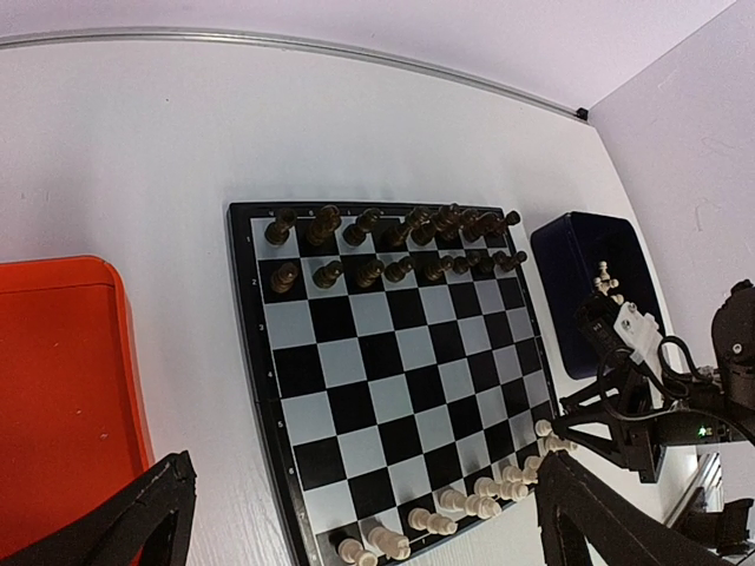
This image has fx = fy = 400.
To put the orange tray at [74, 441] dead centre, is aiming the camera a bit more to the left the correct fix?
Answer:
yes
Pushing the orange tray at [74, 441] from its left side in the image, would it travel toward the middle or the edge of the photo?
Answer:
the middle
